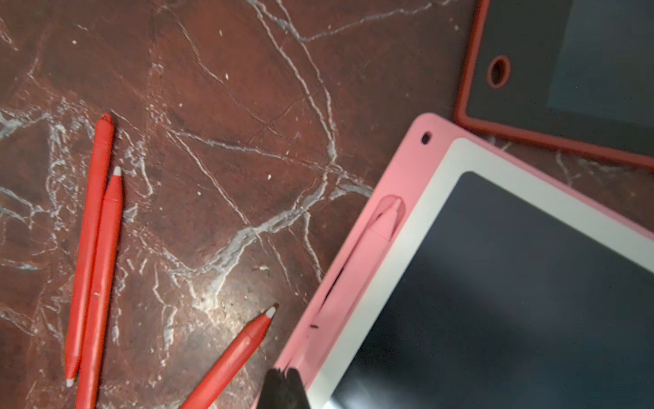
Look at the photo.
The 3D distance between the pink-rimmed writing tablet located at (509, 319) and the pink stylus located at (366, 259) comes to 2.1 inches.
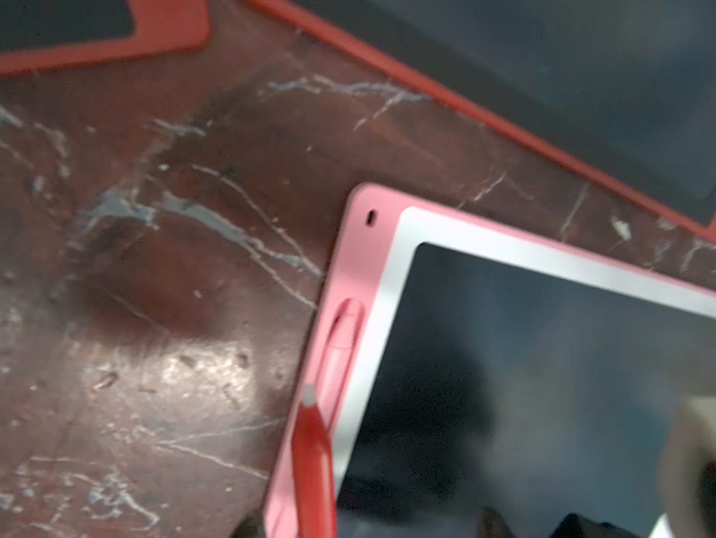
The 3D distance between the white-and-pink writing tablet located at (359, 271) and the spot at pixel (38, 207) comes to 3.1 inches.
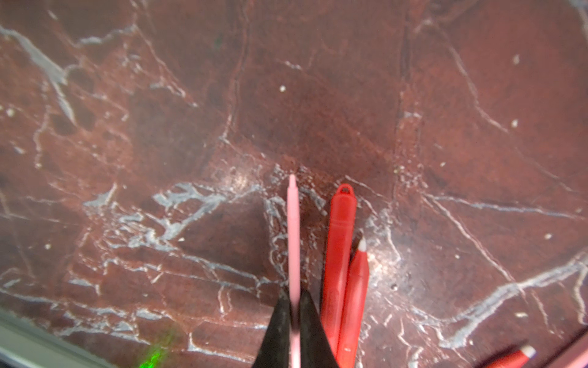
The 3D distance between the slim pink plastic stylus located at (293, 229) and the spot at pixel (395, 332) comes to 2.7 inches.
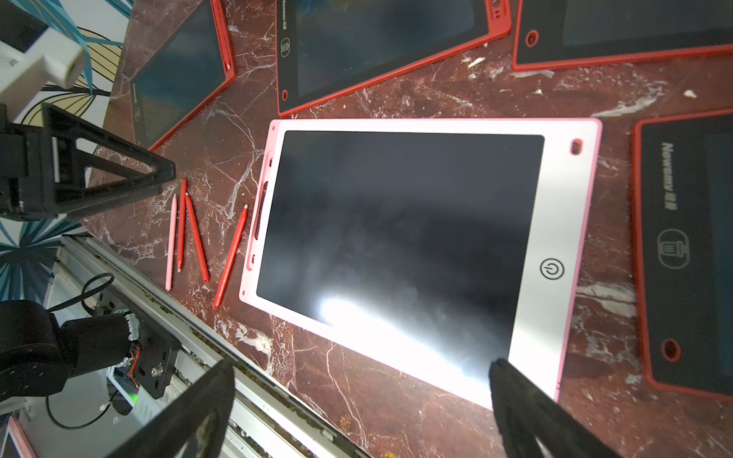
The 3D distance between the power button located at (552, 268) and the docked stylus located at (226, 40) comes to 16.6 inches.
